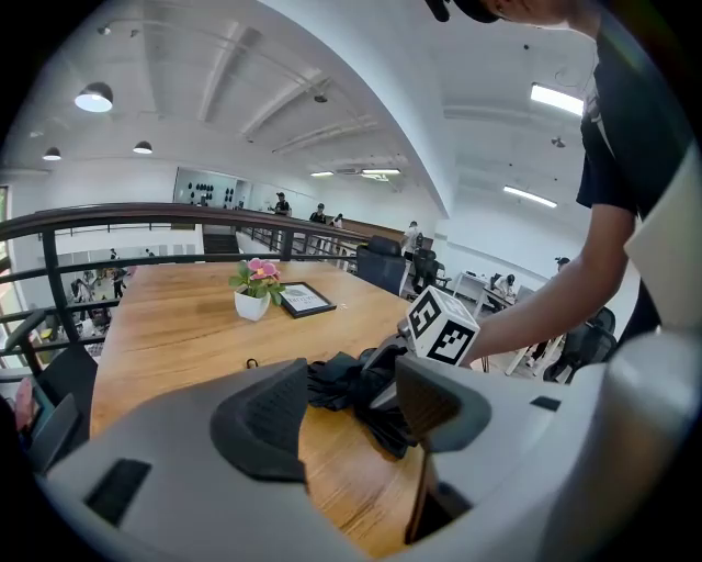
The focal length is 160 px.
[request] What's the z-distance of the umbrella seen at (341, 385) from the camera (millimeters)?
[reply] Approximately 211mm
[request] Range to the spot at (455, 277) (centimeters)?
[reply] Approximately 425.5cm
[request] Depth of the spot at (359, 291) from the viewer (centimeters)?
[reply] Approximately 75.2cm
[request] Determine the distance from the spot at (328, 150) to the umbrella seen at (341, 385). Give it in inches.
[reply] Approximately 222.7in
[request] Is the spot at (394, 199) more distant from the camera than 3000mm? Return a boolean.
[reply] True
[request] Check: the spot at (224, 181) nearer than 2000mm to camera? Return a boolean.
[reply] False
